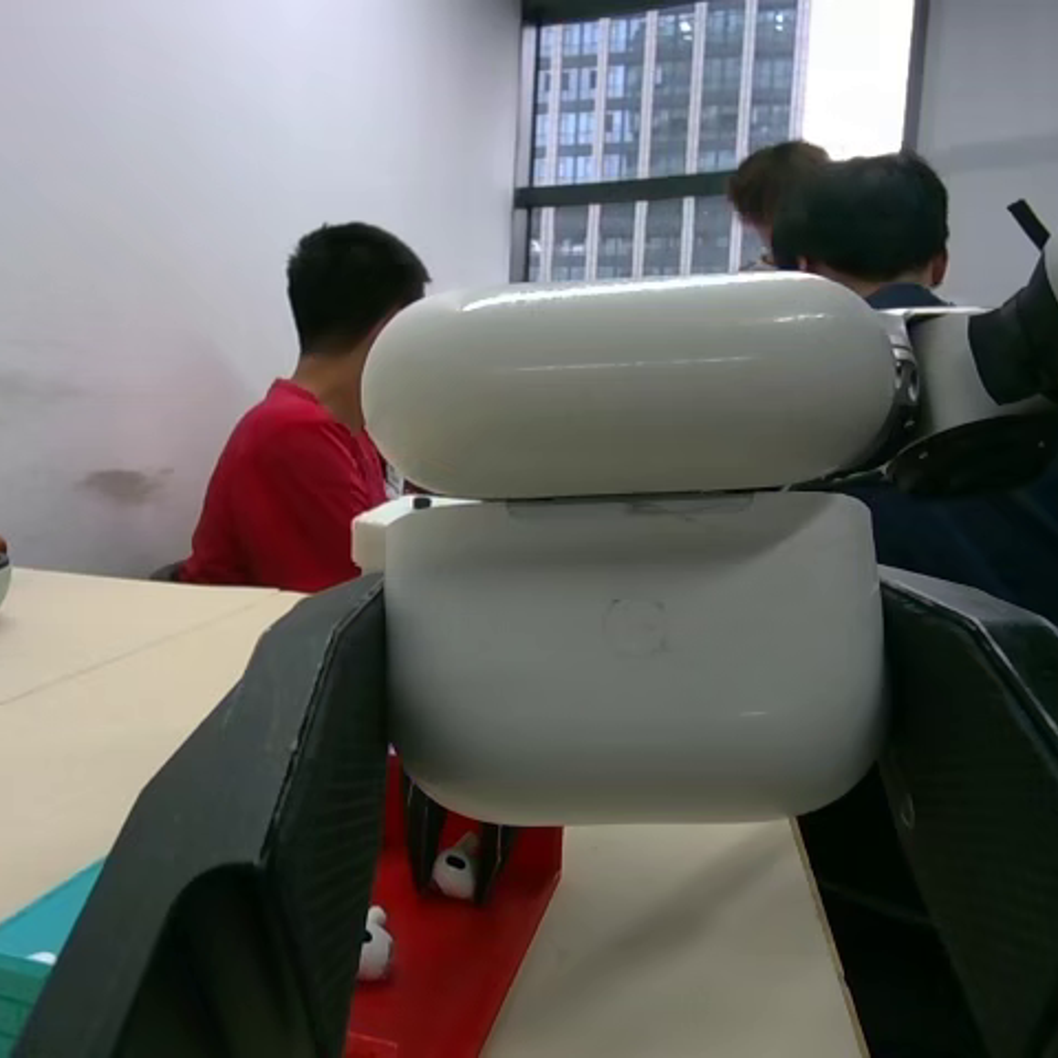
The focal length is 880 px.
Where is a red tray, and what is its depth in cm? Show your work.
Position in the image: (461, 953)
Opposite edges: (387, 909), (535, 932)
Size in the image = √((535 − 387)² + (932 − 909)²) = 150 px
Actual size ≈ 4.7 cm
Distance from the camera = focal length × actual size ÷ size in the image = 880 × 4.7 ÷ 150 = 27.6 cm
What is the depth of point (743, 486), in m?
0.084
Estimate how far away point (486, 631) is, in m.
0.087
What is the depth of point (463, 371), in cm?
7.6
